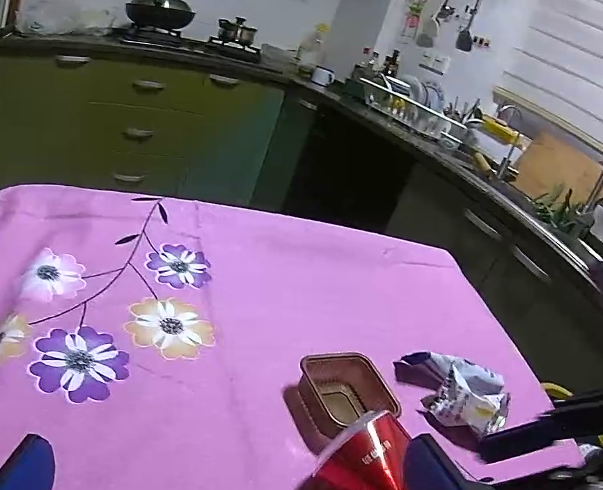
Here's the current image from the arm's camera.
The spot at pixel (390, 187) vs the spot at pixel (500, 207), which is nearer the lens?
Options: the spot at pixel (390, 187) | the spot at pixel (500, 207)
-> the spot at pixel (500, 207)
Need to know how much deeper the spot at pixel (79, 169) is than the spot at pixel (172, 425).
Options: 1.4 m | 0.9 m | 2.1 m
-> 1.4 m
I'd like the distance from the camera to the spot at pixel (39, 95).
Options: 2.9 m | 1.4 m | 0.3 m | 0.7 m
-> 1.4 m
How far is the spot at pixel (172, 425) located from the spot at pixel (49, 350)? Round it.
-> 0.1 m
